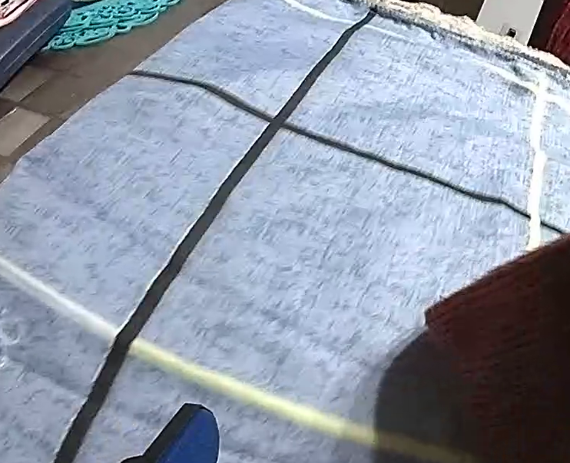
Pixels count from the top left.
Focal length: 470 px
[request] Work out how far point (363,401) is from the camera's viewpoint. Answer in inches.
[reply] That's 6.5 in.
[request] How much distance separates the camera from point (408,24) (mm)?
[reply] 376 mm or so.
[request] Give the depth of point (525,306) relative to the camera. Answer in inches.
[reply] Around 5.0 in.
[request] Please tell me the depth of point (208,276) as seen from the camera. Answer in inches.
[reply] Around 7.7 in.
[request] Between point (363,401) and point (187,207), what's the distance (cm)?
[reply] They're about 11.9 cm apart.
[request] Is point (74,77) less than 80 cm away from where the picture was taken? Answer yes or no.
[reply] yes
